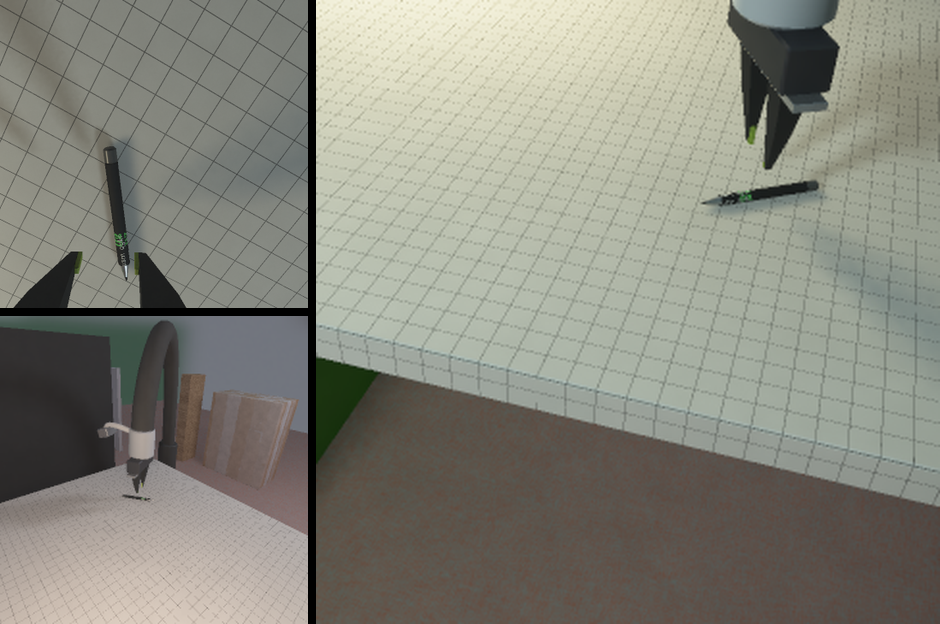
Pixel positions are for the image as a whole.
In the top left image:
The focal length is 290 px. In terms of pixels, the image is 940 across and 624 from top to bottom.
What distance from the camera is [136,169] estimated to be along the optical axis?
18.8 centimetres

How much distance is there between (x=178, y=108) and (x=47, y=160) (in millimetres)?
90

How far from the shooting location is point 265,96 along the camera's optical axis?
18.1 cm

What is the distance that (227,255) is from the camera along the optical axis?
21.0cm

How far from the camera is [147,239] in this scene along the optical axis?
0.665ft

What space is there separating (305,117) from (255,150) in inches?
1.37

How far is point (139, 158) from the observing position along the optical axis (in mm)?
187

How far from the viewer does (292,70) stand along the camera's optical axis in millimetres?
178

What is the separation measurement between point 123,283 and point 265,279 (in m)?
0.103

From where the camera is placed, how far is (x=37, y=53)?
165 millimetres

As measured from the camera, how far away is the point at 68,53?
16.7 centimetres

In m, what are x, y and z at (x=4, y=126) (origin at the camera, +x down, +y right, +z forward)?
(-0.018, -0.095, 0.175)

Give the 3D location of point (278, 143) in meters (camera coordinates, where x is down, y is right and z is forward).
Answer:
(-0.006, 0.077, 0.190)
